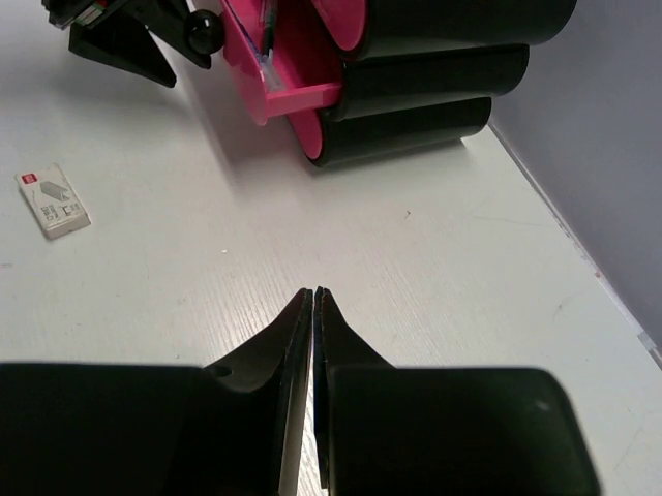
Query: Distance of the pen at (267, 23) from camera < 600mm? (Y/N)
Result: Y
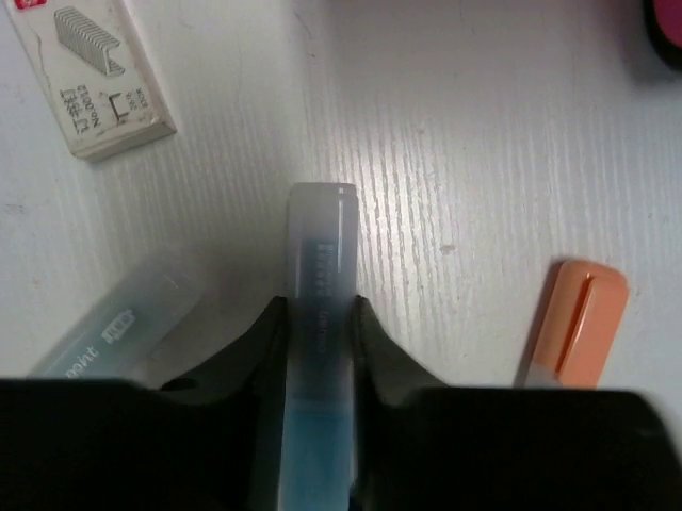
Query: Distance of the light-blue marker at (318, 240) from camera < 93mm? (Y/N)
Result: N
